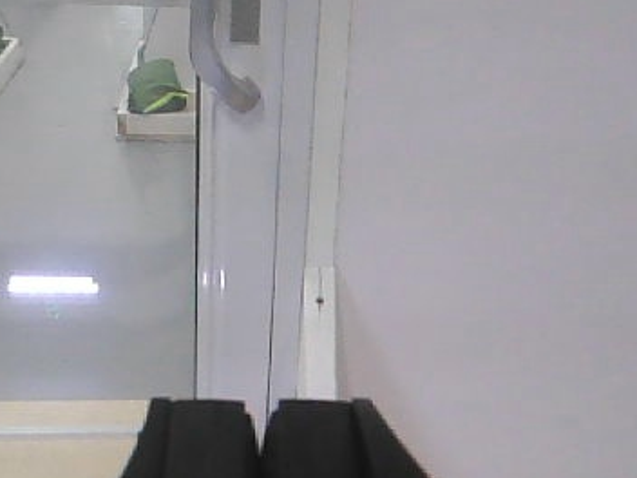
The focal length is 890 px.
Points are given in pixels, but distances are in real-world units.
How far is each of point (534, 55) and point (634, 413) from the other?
1.470ft

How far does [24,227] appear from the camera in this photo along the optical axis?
3.012 ft

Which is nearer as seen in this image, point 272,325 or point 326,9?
point 326,9

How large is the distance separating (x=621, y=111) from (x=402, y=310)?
30.0 centimetres

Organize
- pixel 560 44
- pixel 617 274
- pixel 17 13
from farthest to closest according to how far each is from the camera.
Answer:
1. pixel 617 274
2. pixel 560 44
3. pixel 17 13

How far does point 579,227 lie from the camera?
97.3cm

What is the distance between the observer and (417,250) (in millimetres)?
961

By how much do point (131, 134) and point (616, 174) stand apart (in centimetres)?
49.7

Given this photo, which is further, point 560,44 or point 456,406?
point 456,406

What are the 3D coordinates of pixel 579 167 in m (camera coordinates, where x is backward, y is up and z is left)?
(-0.946, 0.074, -0.267)

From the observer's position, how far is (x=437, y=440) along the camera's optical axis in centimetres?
105.3

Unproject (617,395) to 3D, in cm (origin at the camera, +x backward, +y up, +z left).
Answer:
(-106.1, -17.8, -34.0)

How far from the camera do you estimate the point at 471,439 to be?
3.470 feet

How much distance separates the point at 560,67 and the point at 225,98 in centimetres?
33.1

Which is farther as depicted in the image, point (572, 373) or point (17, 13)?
point (572, 373)

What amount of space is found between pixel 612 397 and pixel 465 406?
16.9 centimetres

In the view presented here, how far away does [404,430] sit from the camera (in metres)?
1.016

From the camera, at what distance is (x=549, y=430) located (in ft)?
3.504

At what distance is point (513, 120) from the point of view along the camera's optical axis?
36.06 inches

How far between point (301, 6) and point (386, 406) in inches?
17.22

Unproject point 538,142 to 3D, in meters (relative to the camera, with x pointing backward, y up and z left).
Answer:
(-0.929, 0.098, -0.222)

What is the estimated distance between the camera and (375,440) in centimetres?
10.3

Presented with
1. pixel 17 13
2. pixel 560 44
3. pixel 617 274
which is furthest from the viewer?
pixel 617 274
